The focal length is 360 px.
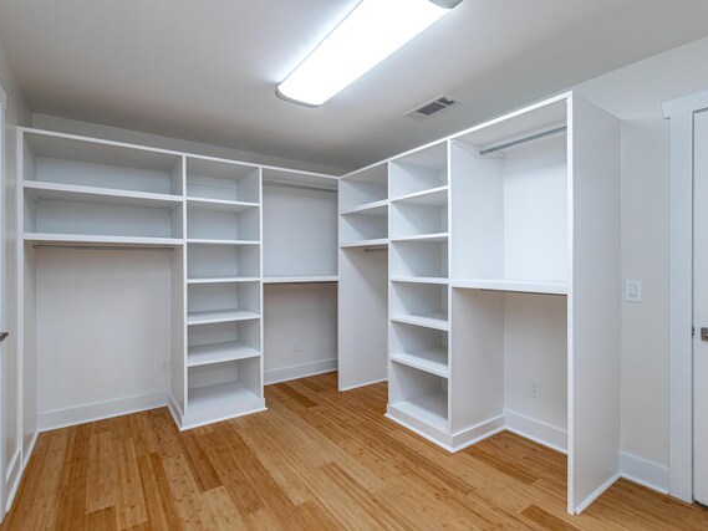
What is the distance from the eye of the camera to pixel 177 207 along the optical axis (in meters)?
2.95

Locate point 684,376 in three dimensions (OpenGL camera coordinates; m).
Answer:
(1.83, -0.62, -2.04)

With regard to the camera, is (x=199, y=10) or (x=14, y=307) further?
(x=14, y=307)

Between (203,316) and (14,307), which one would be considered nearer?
(14,307)

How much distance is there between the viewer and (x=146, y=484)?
2.10 m

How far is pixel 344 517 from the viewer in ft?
6.07

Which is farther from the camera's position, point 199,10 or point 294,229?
point 294,229

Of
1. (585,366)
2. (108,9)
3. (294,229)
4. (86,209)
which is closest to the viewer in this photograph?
(108,9)

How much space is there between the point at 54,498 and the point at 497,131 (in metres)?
3.45

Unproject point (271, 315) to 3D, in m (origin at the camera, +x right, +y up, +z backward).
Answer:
(-0.91, -0.55, -3.89)

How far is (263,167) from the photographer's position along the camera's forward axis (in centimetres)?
317

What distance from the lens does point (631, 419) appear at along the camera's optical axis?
2249mm

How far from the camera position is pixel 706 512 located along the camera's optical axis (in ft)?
6.34

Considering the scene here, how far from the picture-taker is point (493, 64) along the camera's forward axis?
217cm

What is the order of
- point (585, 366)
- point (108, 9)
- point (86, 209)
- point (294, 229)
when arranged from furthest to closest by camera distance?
1. point (294, 229)
2. point (86, 209)
3. point (585, 366)
4. point (108, 9)

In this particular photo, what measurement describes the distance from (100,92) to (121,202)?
819 mm

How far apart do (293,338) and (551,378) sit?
2.54m

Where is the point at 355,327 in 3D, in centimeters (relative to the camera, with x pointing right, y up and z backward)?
(1, -65, -372)

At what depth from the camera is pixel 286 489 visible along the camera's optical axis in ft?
6.85

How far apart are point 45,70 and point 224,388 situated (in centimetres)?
278

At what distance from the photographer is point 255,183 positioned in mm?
3206

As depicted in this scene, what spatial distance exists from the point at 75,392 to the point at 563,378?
378 centimetres

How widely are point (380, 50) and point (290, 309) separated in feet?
9.27
